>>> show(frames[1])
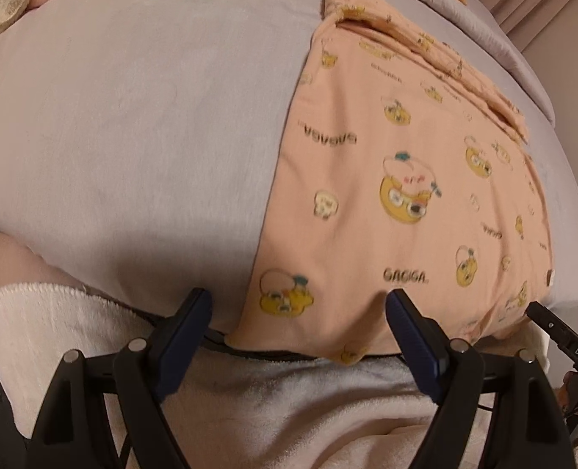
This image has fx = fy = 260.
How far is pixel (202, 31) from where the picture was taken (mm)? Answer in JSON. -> {"value_mm": 140}
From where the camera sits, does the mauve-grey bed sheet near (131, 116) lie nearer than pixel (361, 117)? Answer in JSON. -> {"value": true}
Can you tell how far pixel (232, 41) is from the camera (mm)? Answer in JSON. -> {"value_mm": 143}
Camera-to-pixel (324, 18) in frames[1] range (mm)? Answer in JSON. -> {"value_mm": 187}
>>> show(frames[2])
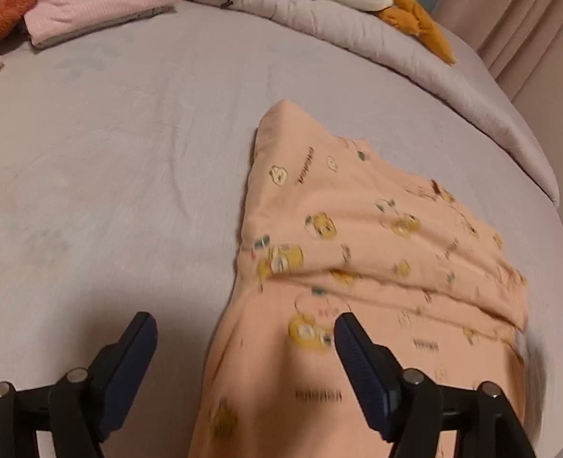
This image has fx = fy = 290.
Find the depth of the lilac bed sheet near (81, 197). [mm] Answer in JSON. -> {"value_mm": 164}
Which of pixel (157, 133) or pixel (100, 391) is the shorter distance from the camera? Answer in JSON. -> {"value": "pixel (100, 391)"}
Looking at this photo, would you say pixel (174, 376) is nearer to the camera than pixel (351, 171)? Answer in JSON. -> {"value": true}
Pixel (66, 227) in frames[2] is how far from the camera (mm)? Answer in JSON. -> {"value_mm": 150}
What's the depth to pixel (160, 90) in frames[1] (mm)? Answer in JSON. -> {"value_mm": 115}
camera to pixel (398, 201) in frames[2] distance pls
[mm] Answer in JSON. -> {"value_mm": 248}
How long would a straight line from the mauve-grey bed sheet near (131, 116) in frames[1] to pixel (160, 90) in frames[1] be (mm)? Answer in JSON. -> {"value_mm": 23}
